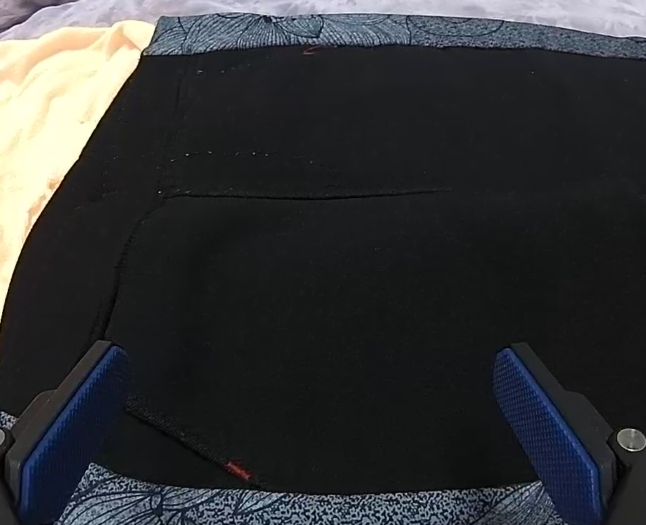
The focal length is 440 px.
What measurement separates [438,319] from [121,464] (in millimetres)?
137

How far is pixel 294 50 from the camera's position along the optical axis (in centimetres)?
27.8

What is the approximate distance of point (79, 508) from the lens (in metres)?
0.140

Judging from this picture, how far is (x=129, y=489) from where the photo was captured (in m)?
0.144

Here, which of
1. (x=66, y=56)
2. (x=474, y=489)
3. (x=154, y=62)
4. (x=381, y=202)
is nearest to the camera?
(x=474, y=489)

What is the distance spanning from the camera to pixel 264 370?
0.165 m

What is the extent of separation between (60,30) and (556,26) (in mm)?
462

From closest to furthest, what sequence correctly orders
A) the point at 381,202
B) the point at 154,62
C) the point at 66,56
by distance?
the point at 381,202, the point at 154,62, the point at 66,56

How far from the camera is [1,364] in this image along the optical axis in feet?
0.563

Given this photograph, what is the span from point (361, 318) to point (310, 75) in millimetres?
169

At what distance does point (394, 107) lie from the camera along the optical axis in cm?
24.2

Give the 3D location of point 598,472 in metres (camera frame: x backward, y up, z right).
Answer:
(-0.060, -0.038, 0.048)

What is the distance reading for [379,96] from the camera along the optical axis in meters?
0.247

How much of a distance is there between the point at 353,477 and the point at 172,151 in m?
0.194

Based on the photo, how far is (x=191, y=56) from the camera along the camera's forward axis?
11.38 inches

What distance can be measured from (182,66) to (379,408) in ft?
0.859

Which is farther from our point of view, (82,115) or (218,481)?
(82,115)

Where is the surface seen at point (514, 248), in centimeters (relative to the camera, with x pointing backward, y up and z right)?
(-16.1, 0.4, 7.4)

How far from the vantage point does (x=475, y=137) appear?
8.96 inches

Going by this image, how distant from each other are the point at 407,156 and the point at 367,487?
16.0 centimetres

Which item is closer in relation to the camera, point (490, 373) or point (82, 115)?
point (490, 373)

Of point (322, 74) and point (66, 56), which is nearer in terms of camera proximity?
point (322, 74)

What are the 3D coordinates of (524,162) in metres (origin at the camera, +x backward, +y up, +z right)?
(-0.216, 0.052, 0.109)
